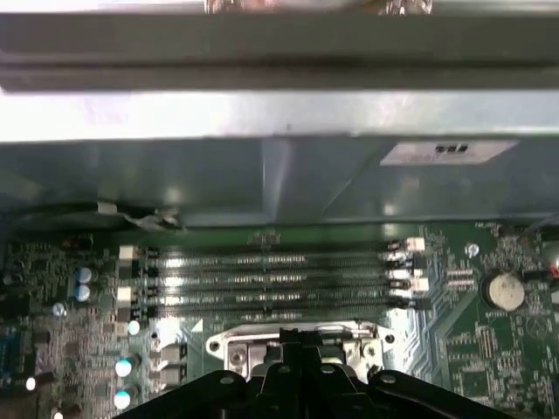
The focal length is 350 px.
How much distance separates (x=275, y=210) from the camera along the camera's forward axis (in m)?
0.166

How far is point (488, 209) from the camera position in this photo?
0.173m

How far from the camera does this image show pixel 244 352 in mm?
180

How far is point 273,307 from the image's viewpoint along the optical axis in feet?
0.622

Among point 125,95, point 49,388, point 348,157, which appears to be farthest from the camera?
point 49,388

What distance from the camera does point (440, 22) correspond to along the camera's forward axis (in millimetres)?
50

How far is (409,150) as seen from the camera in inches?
3.50

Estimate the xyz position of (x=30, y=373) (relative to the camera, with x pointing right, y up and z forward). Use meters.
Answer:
(-0.131, -0.084, 0.180)

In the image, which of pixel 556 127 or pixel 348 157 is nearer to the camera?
pixel 556 127

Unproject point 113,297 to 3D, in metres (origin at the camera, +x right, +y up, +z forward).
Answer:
(-0.091, -0.046, 0.189)

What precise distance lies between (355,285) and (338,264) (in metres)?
0.015

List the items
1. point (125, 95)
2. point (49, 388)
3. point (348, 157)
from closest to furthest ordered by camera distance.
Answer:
point (125, 95) → point (348, 157) → point (49, 388)

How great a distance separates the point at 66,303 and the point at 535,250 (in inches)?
10.62

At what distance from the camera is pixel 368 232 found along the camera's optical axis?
0.648ft

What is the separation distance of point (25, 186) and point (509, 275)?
23.4 centimetres

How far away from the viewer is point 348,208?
0.160 metres

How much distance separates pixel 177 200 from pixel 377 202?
0.288 feet

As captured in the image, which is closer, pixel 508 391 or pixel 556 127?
pixel 556 127

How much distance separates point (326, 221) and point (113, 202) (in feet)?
0.348

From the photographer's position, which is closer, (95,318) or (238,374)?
(238,374)

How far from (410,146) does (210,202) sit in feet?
0.314

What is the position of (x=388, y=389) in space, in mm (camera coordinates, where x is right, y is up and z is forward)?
(33, -54, 104)

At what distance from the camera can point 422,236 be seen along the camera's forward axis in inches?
7.91
